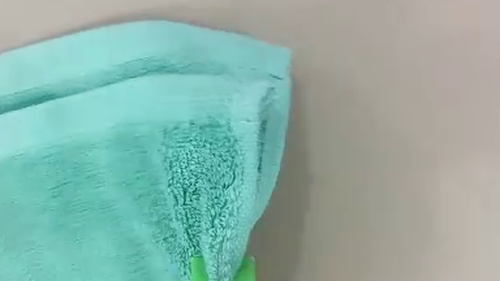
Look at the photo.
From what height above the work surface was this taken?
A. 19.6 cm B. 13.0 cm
A
